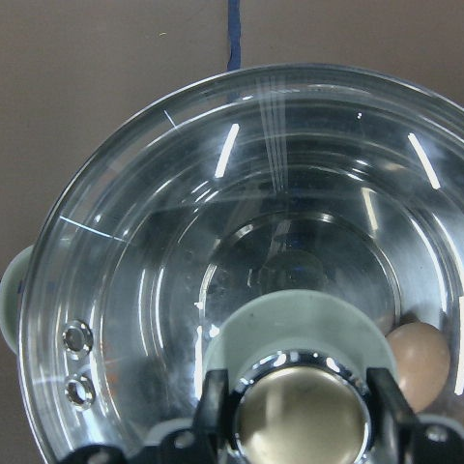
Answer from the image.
how far left or right do the fingers have to go to be in line with the egg near (419,345)
Use inches. right 3.1 inches
By how much should the gripper move forward to bring its tips level with the egg near (419,345) in inches? 3.8 inches
